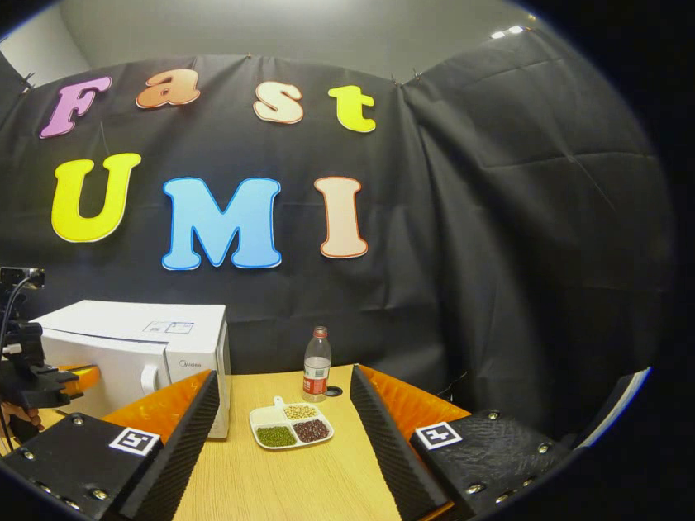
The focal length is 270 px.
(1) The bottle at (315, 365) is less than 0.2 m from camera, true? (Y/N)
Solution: N
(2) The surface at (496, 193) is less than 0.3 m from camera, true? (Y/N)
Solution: N
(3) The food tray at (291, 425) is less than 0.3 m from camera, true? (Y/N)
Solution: N
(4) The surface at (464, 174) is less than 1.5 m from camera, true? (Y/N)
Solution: Y
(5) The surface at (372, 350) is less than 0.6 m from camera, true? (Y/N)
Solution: N
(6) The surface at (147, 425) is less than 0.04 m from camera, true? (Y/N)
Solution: N
